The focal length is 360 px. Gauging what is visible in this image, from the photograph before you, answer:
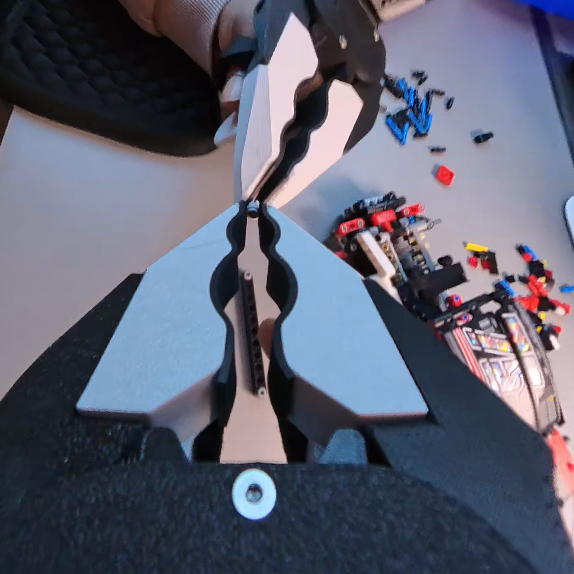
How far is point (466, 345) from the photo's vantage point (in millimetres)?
242

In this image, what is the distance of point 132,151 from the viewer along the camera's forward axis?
0.254m

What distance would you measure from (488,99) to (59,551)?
52.6 centimetres

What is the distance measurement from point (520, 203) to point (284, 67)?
0.347 m

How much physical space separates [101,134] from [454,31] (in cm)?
44.3

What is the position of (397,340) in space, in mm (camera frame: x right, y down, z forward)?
(23, 11, 82)

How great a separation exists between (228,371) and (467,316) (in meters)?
0.221

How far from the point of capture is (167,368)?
72 millimetres

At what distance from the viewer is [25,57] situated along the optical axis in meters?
0.217

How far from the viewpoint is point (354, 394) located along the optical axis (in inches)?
2.81

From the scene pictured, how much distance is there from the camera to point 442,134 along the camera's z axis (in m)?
0.381

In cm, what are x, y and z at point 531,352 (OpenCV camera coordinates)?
(15.7, 3.9, 25.7)

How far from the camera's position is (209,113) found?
0.267 metres

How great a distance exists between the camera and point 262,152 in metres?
0.149

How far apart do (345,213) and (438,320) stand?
113 millimetres

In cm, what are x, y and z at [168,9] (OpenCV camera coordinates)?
(-8.6, -20.1, 23.1)

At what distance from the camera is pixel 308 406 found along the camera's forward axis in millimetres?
74
